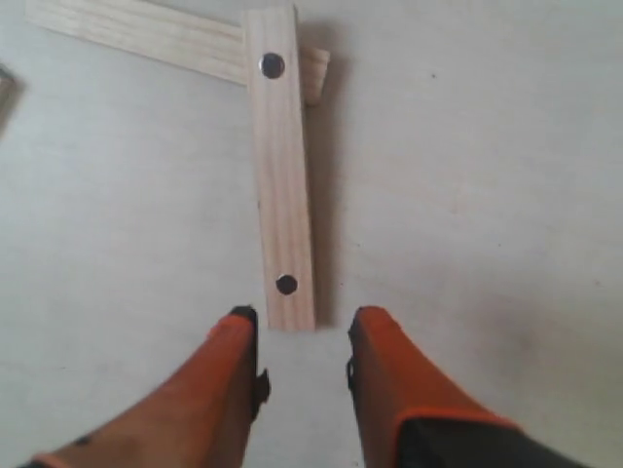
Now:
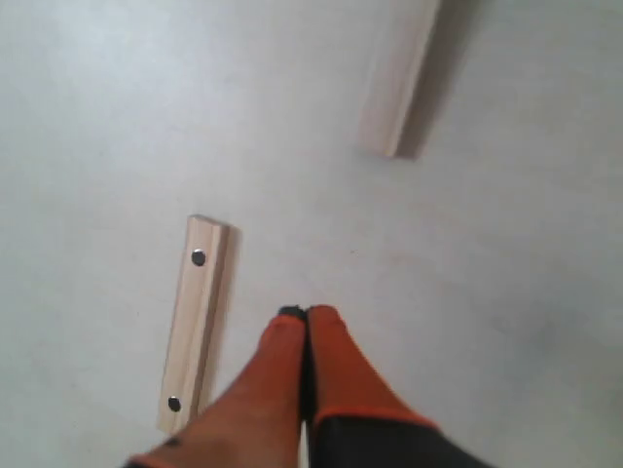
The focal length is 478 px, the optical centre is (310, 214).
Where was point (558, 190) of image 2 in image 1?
[220, 281]
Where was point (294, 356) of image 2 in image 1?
on the gripper
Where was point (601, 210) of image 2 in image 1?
[255, 293]
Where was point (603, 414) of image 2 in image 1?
out of view
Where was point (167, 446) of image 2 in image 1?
on the gripper
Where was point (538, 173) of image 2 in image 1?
[202, 267]
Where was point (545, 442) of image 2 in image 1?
out of view
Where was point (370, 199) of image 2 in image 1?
[66, 312]
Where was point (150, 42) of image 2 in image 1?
out of view
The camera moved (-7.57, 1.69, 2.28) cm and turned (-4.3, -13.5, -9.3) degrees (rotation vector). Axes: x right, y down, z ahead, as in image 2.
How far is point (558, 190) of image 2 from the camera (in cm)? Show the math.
Same point in image 1: (220, 281)
Lens distortion: small
Without the rotation = (220, 281) rotated by (4.3, 13.5, 9.3) degrees = (327, 238)
Shift in x = 327 - 558 = -231 px
Pixels from centre = 327 - 310 = 17 px
Depth = (focal length * move right - pixels from centre * move ahead) / shift = (478 * (-7.57) - 17 * 2.28) / (-231) = (-3618.46 - 38.76) / (-231) = -3657.22 / (-231) = 15.8 cm
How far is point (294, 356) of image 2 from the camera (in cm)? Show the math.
Same point in image 1: it moves with the camera, so can't triangulate
Depth by eye: about 9.1 cm
